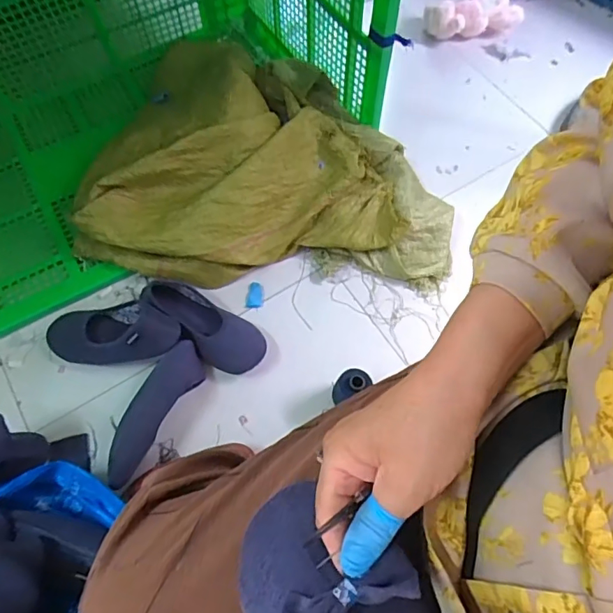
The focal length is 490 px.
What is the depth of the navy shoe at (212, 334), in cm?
86.2
